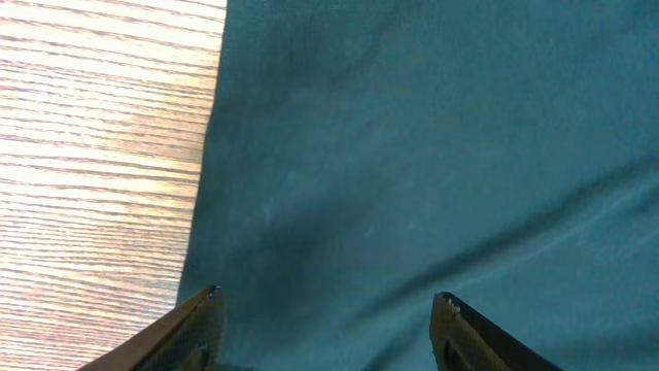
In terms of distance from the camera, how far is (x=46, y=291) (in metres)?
0.189

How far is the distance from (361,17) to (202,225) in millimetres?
142

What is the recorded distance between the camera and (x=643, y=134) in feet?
0.638

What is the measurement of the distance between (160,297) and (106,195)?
65mm

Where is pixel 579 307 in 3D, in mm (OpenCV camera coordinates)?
(160, 78, 213)

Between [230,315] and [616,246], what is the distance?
0.794 feet

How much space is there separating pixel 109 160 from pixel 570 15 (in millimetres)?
261

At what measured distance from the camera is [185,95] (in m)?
0.175

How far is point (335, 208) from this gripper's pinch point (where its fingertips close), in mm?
98

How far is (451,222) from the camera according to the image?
0.197m

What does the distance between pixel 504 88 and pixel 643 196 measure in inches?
4.45

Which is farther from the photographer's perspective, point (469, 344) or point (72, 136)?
point (72, 136)

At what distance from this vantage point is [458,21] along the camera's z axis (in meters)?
0.177

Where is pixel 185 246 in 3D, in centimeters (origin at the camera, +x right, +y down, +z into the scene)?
(-8.2, 3.4, 18.9)

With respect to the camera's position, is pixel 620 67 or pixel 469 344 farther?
pixel 620 67

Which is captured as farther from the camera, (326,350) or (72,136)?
(326,350)

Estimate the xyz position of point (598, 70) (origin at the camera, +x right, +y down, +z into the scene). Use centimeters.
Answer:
(15.1, -6.5, 18.6)

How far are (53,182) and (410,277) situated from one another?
20.7 cm

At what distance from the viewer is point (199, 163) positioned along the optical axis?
0.596 feet

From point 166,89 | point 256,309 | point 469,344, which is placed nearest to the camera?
point 469,344

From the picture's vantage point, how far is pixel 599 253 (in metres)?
0.207

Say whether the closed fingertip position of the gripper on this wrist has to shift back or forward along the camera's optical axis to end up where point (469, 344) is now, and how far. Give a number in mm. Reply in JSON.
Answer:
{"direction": "back", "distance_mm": 23}

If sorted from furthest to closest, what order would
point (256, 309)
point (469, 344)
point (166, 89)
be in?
point (256, 309) > point (166, 89) > point (469, 344)

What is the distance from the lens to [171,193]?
184 millimetres

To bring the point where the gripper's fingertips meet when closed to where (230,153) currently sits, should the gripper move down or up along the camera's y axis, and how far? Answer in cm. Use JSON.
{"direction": "up", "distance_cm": 5.2}

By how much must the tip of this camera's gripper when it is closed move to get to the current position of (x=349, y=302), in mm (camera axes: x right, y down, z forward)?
(12, 36, 107)

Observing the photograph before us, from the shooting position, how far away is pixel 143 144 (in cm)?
17.8
